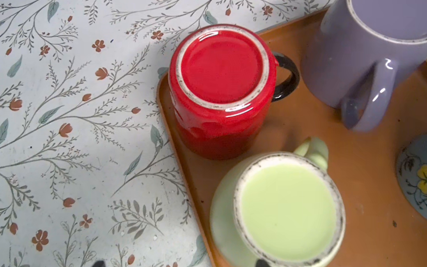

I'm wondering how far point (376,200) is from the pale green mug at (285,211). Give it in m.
~0.145 meters
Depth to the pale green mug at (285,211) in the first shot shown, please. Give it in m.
~0.149 meters
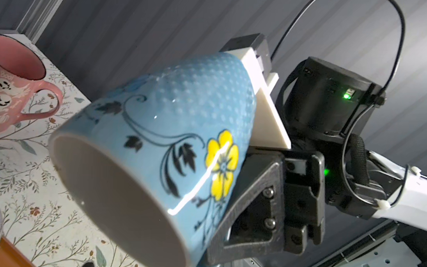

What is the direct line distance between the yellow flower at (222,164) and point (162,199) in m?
~0.033 meters
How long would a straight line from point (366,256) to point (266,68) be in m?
~0.404 meters
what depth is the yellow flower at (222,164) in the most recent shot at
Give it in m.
~0.109 meters
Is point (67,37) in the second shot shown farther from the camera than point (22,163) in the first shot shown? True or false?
True
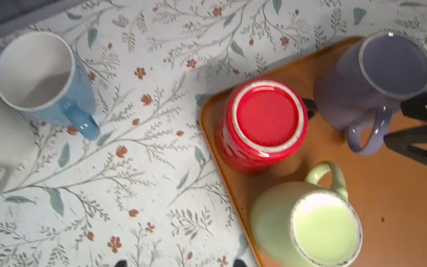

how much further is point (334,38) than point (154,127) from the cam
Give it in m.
~0.057 meters
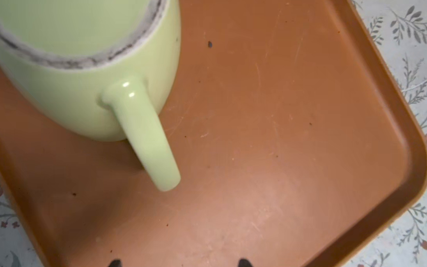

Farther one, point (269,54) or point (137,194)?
Point (269,54)
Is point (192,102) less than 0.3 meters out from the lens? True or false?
True
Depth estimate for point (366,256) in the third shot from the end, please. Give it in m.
~0.462 meters
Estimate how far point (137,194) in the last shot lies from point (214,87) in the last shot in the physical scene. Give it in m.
~0.087 meters
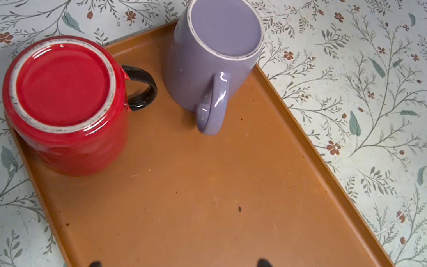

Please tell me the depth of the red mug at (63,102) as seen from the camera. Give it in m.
~0.168 meters
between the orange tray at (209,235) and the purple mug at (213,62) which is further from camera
The orange tray
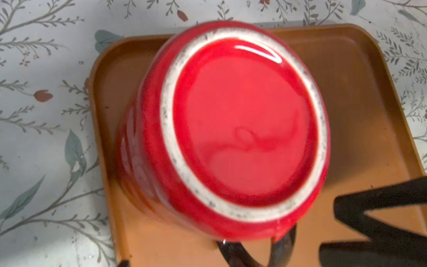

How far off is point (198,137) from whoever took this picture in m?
~0.092 meters
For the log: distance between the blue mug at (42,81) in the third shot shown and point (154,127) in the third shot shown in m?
~0.148 meters
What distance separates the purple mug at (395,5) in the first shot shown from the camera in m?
~0.222 meters
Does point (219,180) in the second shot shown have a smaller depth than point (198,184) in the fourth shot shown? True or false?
True
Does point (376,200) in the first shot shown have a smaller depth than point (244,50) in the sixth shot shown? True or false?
False
